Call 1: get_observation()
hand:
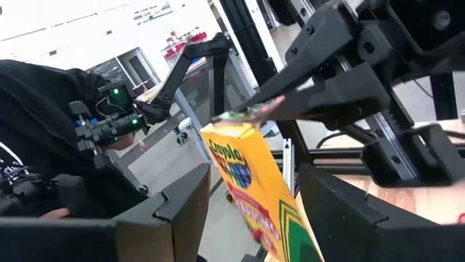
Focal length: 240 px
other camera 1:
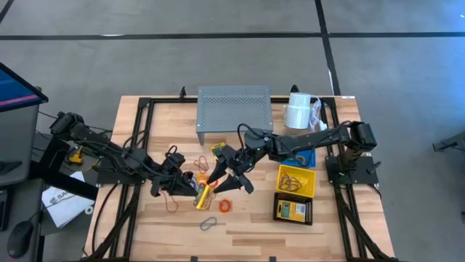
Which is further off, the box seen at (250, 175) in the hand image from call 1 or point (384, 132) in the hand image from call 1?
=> Point (384, 132) in the hand image from call 1
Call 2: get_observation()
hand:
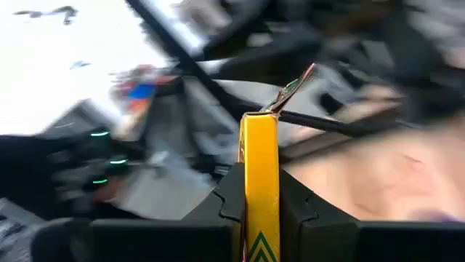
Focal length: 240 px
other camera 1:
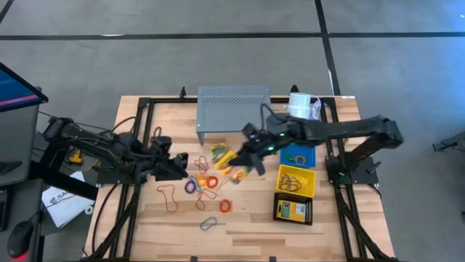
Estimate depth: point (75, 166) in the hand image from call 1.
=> Approx. 594 millimetres
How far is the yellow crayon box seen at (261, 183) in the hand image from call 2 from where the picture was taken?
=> Approx. 74 millimetres
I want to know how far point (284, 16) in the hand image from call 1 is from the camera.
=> Approx. 200 millimetres
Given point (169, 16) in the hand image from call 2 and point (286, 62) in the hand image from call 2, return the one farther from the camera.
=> Point (169, 16) in the hand image from call 2
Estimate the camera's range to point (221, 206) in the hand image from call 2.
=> Approx. 65 millimetres
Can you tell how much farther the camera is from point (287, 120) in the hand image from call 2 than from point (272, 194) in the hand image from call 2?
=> Approx. 475 millimetres
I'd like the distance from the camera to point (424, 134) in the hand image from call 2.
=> Approx. 447 millimetres
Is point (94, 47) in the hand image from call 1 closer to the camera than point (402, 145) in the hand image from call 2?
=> No
